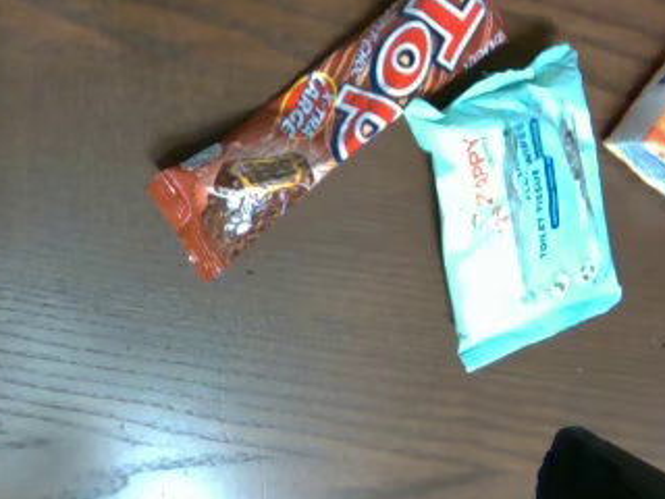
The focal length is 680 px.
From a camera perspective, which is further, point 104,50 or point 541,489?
point 104,50

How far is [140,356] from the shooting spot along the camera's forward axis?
0.304 metres

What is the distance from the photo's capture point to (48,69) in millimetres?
272

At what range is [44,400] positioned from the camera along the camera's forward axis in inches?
11.63

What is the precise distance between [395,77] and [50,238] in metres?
0.164

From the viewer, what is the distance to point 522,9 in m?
0.324

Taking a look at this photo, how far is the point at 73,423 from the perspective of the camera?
30.1cm

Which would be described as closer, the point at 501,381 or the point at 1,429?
the point at 1,429

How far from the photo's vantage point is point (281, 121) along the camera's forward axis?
0.955 feet

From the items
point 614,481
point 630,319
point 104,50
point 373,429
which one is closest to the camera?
point 614,481

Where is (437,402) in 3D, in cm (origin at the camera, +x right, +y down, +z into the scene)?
(4.9, 7.5, 34.8)

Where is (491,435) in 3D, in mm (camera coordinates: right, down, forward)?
(77, 93, 359)

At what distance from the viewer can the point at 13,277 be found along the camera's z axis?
0.282m

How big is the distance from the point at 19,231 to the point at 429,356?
0.202 meters

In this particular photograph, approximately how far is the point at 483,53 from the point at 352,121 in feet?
0.223

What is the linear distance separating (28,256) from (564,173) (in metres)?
0.234

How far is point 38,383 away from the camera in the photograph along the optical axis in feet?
0.962

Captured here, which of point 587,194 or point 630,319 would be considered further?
point 630,319

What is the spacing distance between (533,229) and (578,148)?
39 millimetres

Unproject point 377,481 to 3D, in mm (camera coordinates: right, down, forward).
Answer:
(20, 115, 347)

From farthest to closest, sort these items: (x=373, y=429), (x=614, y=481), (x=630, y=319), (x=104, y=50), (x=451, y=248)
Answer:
(x=630, y=319)
(x=373, y=429)
(x=451, y=248)
(x=104, y=50)
(x=614, y=481)

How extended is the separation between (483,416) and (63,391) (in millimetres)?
205

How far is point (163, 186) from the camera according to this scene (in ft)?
0.900
